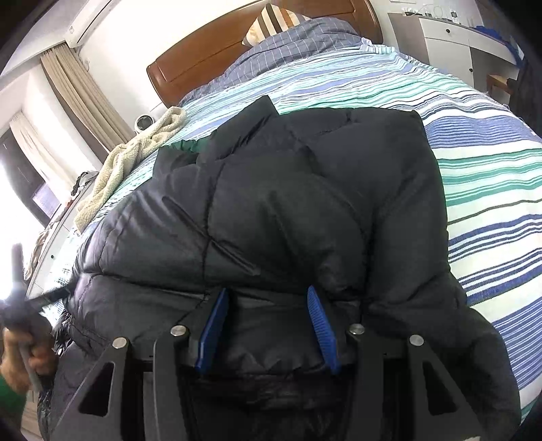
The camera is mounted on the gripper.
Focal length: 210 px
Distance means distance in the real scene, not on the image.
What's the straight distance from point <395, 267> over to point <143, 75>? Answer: approximately 88.7 inches
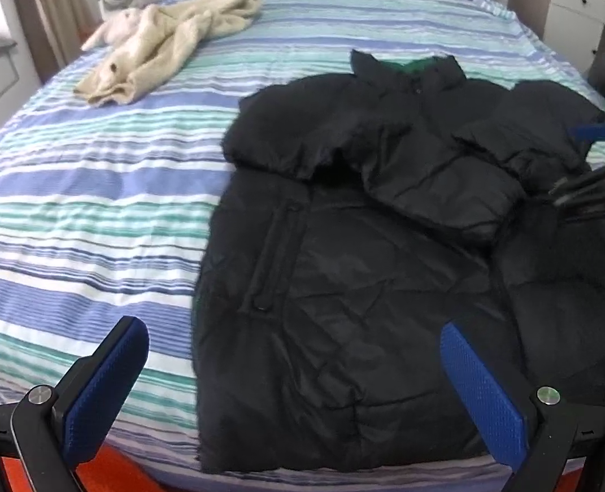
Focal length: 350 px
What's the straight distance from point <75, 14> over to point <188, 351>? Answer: approximately 93.3 inches
